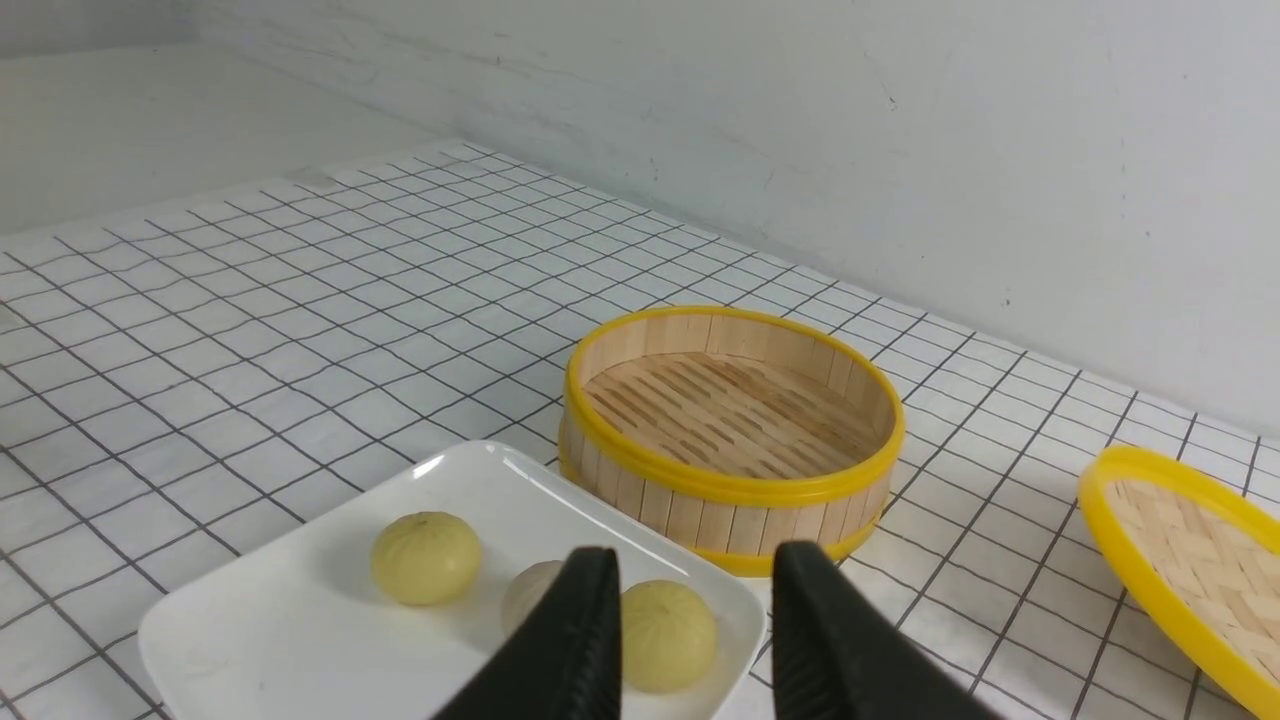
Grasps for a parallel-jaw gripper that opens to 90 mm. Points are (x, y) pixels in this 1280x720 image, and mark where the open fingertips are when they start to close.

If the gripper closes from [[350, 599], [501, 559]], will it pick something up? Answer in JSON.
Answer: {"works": true}

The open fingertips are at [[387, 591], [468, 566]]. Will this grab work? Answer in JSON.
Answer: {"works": false, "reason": "too_narrow"}

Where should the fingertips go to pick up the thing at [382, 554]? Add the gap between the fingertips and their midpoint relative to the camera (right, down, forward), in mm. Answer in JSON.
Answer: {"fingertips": [[354, 579], [495, 576]], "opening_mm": 72, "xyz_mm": [-124, 107, 482]}

